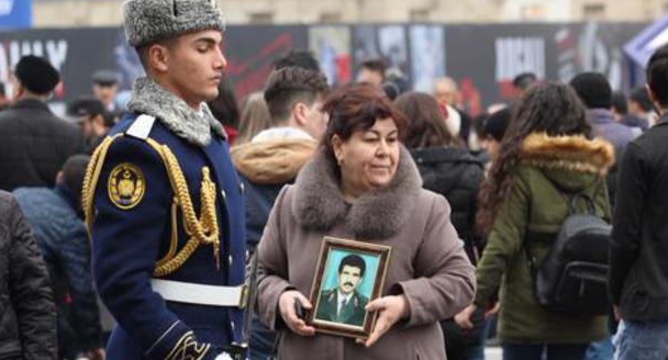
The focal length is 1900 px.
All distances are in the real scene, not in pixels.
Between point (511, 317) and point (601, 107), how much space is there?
2.21 meters

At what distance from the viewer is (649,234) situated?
7.37m

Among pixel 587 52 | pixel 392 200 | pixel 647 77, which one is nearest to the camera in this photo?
pixel 392 200

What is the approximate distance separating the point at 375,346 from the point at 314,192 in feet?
1.89

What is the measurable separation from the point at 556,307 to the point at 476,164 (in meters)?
0.84

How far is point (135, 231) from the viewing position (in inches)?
202

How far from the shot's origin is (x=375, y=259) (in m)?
6.23

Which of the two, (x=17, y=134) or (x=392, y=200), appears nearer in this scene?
(x=392, y=200)

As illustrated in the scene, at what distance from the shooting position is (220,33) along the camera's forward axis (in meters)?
5.41

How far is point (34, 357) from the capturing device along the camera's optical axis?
6751 millimetres

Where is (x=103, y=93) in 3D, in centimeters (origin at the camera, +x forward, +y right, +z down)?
(1744, -212, -79)

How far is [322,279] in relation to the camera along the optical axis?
630cm

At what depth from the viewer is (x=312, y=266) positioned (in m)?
6.37

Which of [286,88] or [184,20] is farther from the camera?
[286,88]

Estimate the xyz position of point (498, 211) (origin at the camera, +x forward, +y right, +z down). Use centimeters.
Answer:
(864, 75, 14)

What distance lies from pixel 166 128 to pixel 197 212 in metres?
0.25

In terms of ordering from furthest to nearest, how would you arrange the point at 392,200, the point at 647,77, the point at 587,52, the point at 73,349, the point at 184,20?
the point at 587,52 > the point at 73,349 > the point at 647,77 > the point at 392,200 > the point at 184,20

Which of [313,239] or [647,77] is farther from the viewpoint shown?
[647,77]

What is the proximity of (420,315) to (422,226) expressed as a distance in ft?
1.03

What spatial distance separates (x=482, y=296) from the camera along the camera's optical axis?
28.3ft

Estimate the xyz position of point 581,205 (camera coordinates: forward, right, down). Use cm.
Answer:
(868, 113, 12)

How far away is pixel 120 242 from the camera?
5.13 m

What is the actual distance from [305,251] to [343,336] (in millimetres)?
339
